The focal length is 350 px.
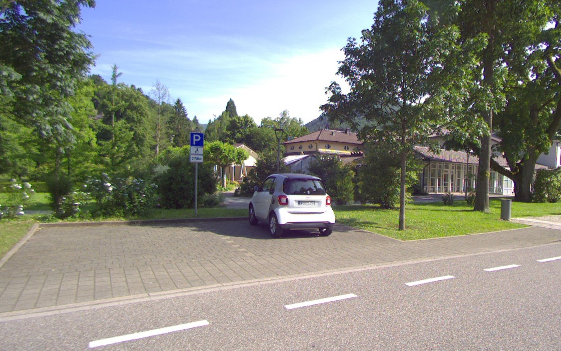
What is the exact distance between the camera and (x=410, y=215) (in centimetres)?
1307

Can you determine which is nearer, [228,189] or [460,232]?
[460,232]

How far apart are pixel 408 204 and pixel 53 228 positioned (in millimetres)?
14325

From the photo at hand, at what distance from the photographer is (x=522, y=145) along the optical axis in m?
22.8

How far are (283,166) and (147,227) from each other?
20.6m

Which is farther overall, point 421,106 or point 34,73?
point 421,106

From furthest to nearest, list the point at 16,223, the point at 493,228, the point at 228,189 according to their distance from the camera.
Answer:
the point at 228,189
the point at 493,228
the point at 16,223

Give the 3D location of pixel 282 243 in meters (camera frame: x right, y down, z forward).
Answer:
(0.06, 1.48, 7.84)

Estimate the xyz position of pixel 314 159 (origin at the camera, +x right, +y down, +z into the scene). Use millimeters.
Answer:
(2989, -1374, 30306)

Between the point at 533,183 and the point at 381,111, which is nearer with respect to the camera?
the point at 381,111

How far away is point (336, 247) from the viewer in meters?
7.60

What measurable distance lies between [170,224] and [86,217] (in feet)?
7.31

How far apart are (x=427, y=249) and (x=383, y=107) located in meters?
4.52

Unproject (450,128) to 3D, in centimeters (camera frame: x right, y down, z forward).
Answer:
(595, -159, 1180)

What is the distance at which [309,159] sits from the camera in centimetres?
3017

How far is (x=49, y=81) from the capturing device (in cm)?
598

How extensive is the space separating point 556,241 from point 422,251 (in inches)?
194

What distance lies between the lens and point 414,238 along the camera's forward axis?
894 cm

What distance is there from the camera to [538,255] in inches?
287

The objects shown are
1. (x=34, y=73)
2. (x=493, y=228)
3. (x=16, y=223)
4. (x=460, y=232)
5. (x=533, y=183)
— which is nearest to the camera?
(x=34, y=73)

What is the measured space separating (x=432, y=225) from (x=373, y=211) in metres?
3.00

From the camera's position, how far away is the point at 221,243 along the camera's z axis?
746 centimetres

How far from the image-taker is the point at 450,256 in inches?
279
